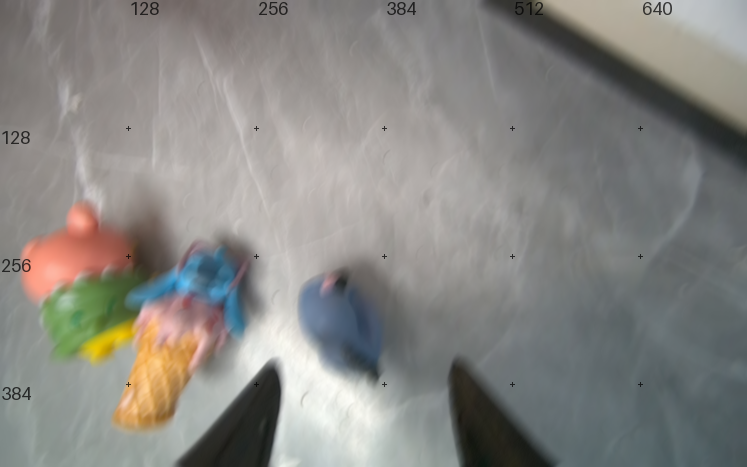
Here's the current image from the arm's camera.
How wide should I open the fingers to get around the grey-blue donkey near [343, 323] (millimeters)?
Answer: 32 millimeters wide.
